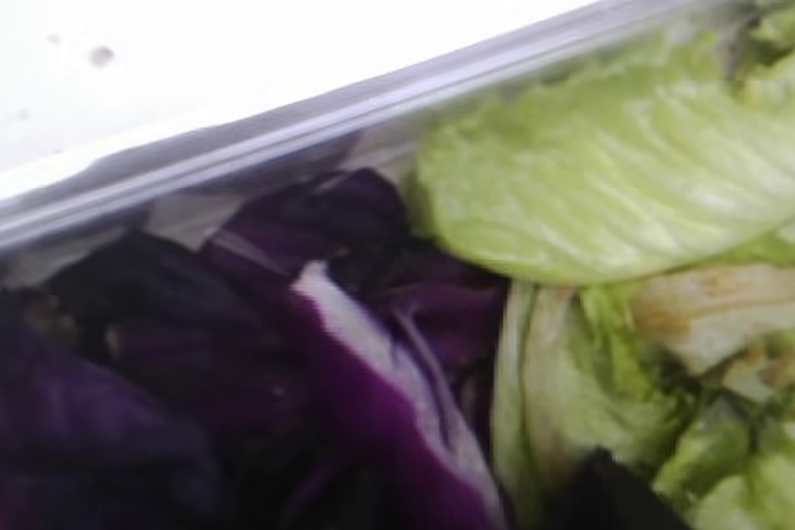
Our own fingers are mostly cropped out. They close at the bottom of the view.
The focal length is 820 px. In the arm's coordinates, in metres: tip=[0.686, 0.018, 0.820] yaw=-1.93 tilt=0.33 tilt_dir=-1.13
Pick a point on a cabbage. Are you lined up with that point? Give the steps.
Cabbage: pixel (376, 410)
Going straight down, the gripper lands at: (484, 527)
Offset right in the image ≈ -0.016 m
Offset up in the image ≈ 0.019 m
Image right, in the arm's axes = (cos(yaw), sin(yaw)) = (cos(-1.93), sin(-1.93)) = (-0.352, -0.936)
Image up, in the arm's axes = (-sin(yaw), cos(yaw)) = (0.936, -0.352)
Move = offset right × image right + offset up × image up = -0.016 × (-0.352, -0.936) + 0.019 × (0.936, -0.352) = (0.023, 0.008) m
Target = tip + move = (0.686, 0.018) + (0.023, 0.008) = (0.709, 0.026) m
Length of the move = √(0.023² + 0.008²) = 0.024 m
Lined up (within 0.02 m)? 0.024 ≥ 0.02, so no
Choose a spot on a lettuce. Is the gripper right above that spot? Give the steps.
Lettuce: pixel (661, 193)
Going straight down, the gripper lands at: (484, 527)
Offset right in the image ≈ 0.024 m
Offset up in the image ≈ 0.049 m
Image right, in the arm's axes = (cos(yaw), sin(yaw)) = (cos(-1.93), sin(-1.93)) = (-0.352, -0.936)
Image up, in the arm's axes = (-sin(yaw), cos(yaw)) = (0.936, -0.352)
Move = offset right × image right + offset up × image up = 0.024 × (-0.352, -0.936) + 0.049 × (0.936, -0.352) = (0.037, -0.040) m
Target = tip + move = (0.686, 0.018) + (0.037, -0.040) = (0.723, -0.022) m
Length of the move = √(0.037² + (-0.040)²) = 0.054 m
Lined up (within 0.02 m)? 0.054 ≥ 0.02, so no
